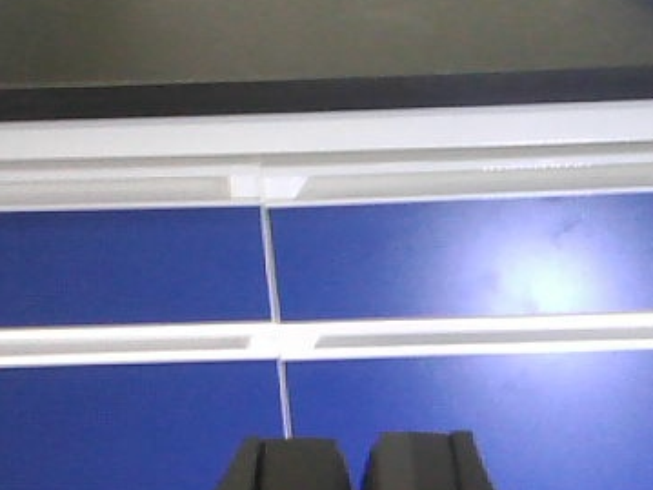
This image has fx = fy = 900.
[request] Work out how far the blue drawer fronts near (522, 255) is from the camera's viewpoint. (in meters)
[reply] 0.63
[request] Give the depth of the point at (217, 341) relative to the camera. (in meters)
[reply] 0.68
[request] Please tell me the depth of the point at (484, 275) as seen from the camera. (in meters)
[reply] 0.64
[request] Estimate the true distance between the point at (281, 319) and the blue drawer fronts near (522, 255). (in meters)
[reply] 0.18
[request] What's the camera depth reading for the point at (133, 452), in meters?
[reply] 0.74
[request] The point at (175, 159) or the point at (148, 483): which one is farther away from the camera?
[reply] point at (148, 483)
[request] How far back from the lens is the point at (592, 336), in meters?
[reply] 0.67
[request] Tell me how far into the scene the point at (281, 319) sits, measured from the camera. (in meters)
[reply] 0.67
